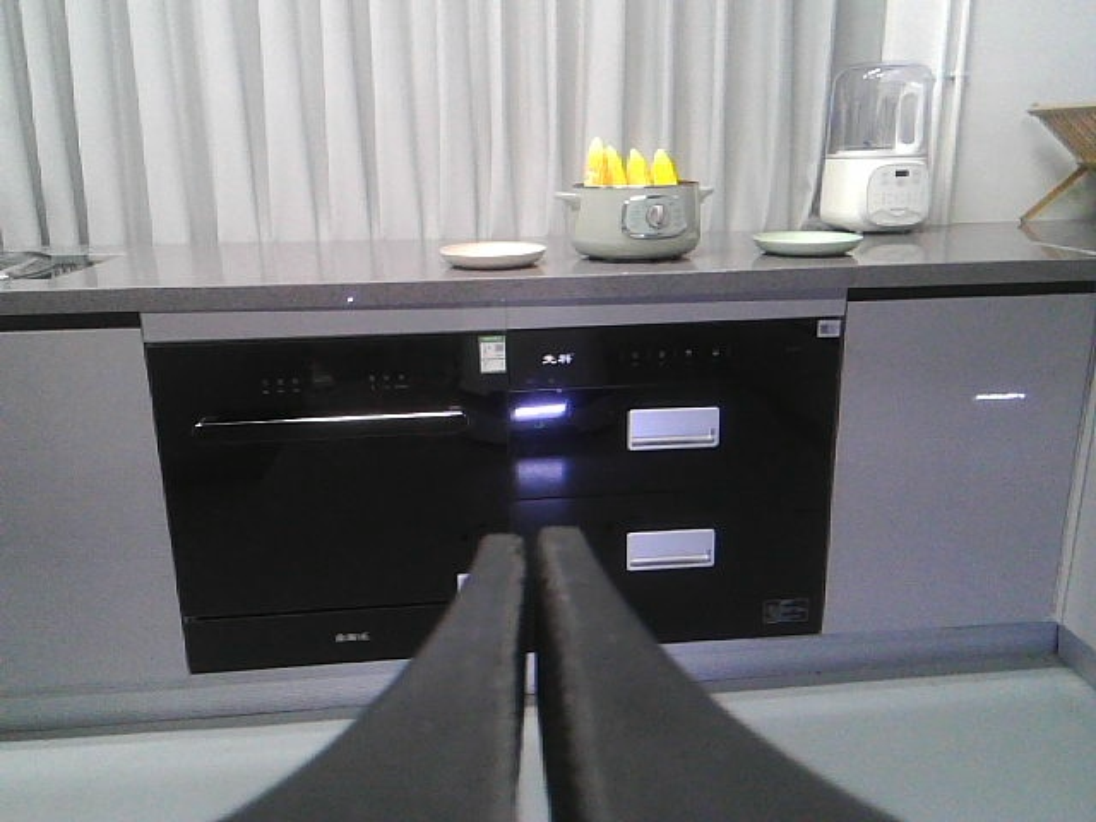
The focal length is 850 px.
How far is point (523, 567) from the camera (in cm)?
10.4
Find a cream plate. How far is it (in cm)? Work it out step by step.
Location: (492, 256)
Edge pixels: (440, 255), (543, 255)
Apparent span = 543 - 440 = 103 px
Actual span ≈ 18.1 cm
Distance = focal length × actual span / apparent span = 850 × 18.1 / 103 = 149.4 cm
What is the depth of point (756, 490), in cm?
155.2
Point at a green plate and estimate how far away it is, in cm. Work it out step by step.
Location: (805, 245)
Edge pixels: (756, 244), (858, 244)
Apparent span = 858 - 756 = 102 px
Actual span ≈ 17.9 cm
Distance = focal length × actual span / apparent span = 850 × 17.9 / 102 = 149.2 cm
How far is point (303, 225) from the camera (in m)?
1.982
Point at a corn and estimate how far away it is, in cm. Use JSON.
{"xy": [629, 166], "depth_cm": 167.0}
